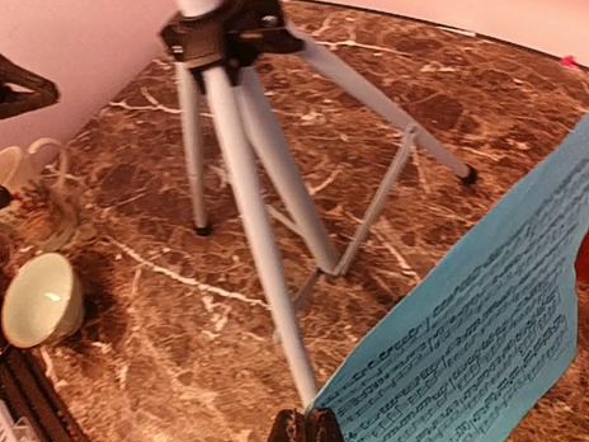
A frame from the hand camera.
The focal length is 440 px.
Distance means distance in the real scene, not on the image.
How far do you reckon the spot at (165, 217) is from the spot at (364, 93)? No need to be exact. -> 13 in
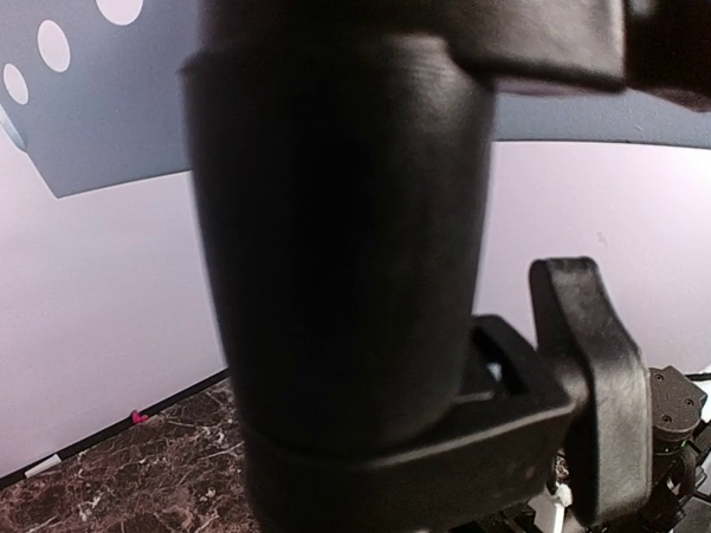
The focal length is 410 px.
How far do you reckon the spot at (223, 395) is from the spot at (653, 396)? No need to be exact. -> 24 in
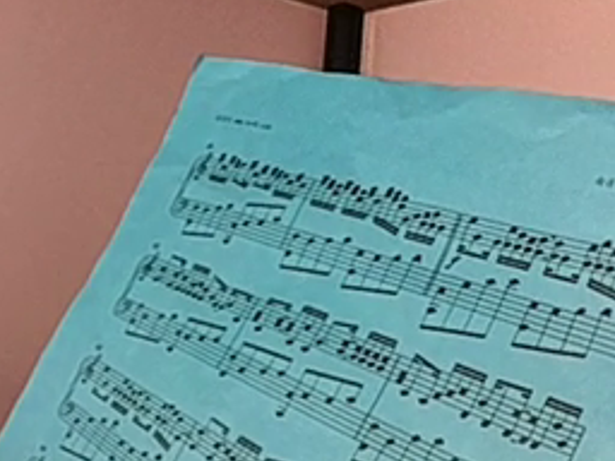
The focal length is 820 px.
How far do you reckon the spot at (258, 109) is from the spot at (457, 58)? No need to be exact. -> 20 in
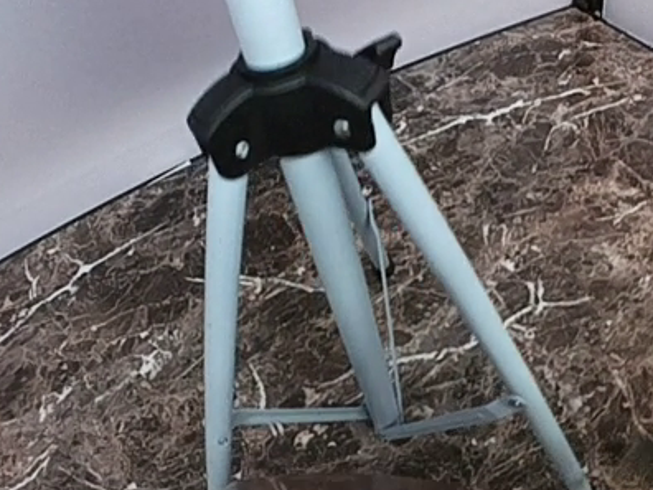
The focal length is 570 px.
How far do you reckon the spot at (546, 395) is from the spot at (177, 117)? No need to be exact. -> 20 in
